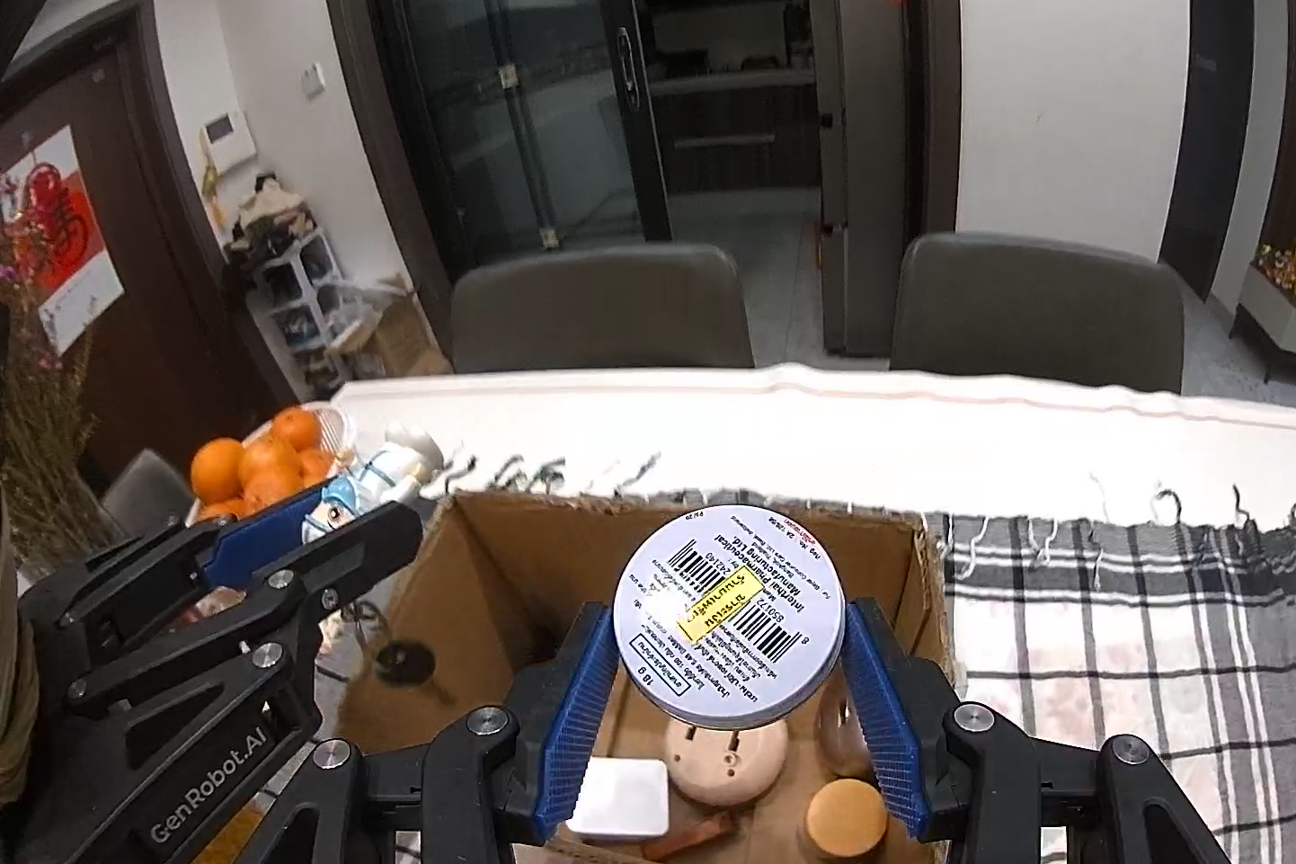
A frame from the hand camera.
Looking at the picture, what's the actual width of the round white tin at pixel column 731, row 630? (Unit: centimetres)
4.8
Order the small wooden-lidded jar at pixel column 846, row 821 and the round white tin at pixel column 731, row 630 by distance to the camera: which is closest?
round white tin
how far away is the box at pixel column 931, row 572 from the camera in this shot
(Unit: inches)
8.0
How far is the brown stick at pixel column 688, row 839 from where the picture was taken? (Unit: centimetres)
24.6
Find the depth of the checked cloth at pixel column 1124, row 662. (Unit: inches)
11.5
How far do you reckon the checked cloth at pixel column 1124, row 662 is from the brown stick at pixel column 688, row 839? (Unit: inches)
11.9
